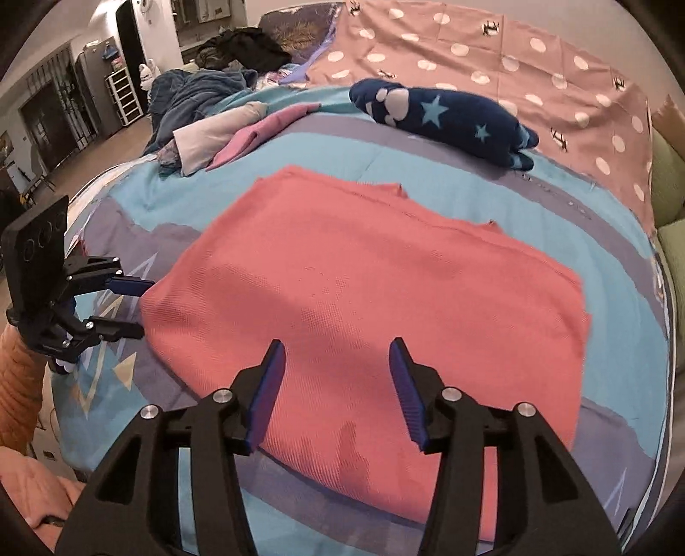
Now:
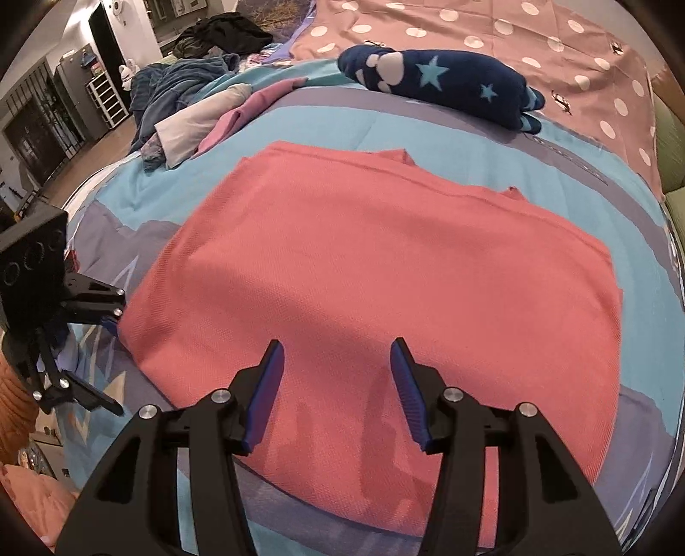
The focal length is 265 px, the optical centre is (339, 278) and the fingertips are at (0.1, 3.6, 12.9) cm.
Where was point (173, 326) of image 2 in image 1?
[187, 319]
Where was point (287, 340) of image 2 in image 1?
[288, 341]
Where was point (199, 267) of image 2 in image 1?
[214, 271]
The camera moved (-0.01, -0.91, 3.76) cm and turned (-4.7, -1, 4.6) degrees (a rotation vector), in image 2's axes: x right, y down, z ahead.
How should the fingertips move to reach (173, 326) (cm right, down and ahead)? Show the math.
Match in image 1: (187, 319)
Lens distortion: too large to triangulate
Depth by eye ~ 16.9 cm
Right of the camera ~ -12.5 cm
Down from the camera ~ 3.6 cm
Offset = (right, down, depth) - fingertips = (-12.5, 3.6, 16.9) - (0.1, 3.6, 12.9) = (-12.6, 0.0, 4.0) cm
Between the fingers? no
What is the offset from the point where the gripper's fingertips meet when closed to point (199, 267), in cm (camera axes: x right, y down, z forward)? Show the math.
Match in image 1: (214, 271)
Lens distortion: too large to triangulate
Depth by eye ~ 19.1 cm
Right of the camera ~ -11.2 cm
Down from the camera ~ -0.9 cm
Offset = (right, down, depth) - fingertips = (-11.2, -0.9, 19.1) - (0.1, 3.6, 12.9) = (-11.3, -4.5, 6.2) cm
Between the fingers? no
